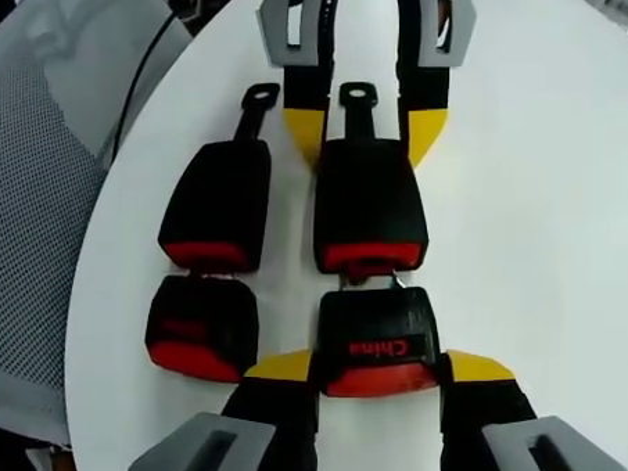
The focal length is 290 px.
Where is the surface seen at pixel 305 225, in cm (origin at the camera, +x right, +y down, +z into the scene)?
(-0.5, -0.6, 17.2)

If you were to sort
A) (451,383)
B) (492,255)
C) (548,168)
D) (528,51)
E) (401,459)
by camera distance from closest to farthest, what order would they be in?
(451,383)
(401,459)
(492,255)
(548,168)
(528,51)

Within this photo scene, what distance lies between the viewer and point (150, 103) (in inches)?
9.65

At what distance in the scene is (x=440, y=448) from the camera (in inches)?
4.39

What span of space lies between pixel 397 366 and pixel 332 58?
5.79 inches

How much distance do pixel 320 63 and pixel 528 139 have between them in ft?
0.618

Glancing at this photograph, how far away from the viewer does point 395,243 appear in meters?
0.132

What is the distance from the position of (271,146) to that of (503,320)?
0.617ft

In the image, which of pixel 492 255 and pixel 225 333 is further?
pixel 492 255

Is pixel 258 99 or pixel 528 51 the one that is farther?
pixel 528 51

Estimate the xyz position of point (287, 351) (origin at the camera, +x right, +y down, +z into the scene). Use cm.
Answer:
(-1.5, 5.9, 14.3)

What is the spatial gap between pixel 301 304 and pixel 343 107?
5.88 inches

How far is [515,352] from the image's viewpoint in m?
0.126

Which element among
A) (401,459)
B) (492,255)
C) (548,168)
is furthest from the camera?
(548,168)

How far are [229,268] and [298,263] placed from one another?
0.126ft

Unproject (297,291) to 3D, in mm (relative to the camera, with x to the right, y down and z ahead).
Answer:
(-9, 30, 156)

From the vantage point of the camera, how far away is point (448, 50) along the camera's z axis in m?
0.113

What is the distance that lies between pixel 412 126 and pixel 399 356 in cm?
12.0

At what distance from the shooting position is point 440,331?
139mm

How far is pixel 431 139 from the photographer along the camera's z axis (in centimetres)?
15.5

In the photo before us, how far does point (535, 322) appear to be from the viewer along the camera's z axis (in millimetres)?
131

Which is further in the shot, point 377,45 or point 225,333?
point 377,45

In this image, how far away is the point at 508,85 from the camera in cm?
22.0
